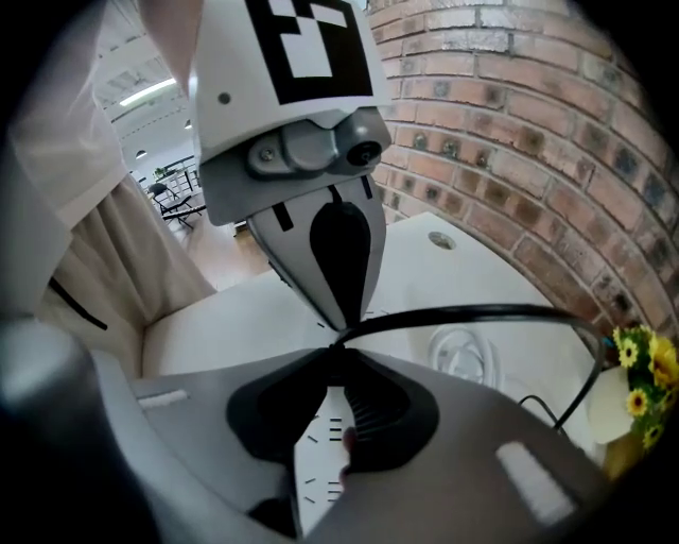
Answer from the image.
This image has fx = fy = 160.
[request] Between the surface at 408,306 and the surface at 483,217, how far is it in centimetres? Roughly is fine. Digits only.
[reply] 27
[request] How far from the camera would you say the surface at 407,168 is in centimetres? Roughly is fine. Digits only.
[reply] 36
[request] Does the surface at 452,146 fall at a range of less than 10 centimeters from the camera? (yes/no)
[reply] no
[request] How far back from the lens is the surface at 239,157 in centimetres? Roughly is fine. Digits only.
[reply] 7
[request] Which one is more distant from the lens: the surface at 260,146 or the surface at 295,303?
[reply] surface at 295,303
